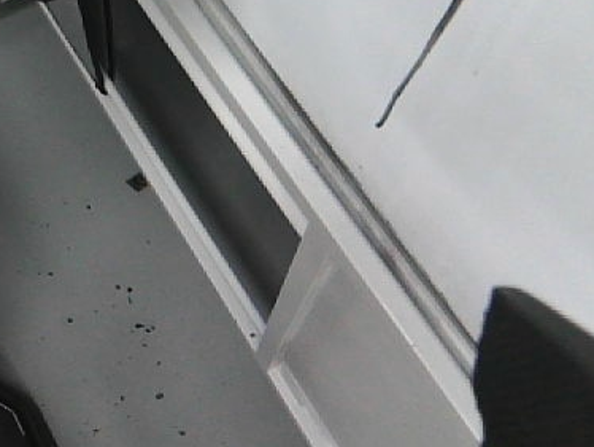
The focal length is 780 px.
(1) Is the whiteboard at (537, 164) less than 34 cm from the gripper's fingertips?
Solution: yep
